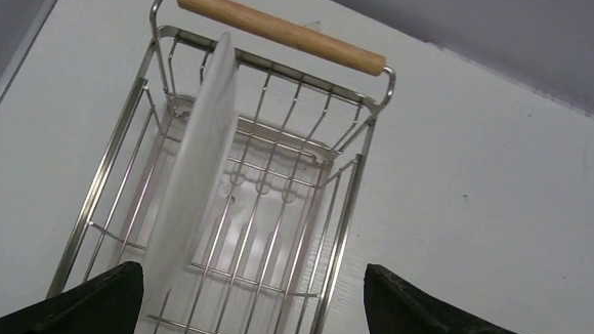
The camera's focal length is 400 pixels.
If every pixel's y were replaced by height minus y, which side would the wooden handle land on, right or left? left
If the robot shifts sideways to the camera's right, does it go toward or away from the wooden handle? away from
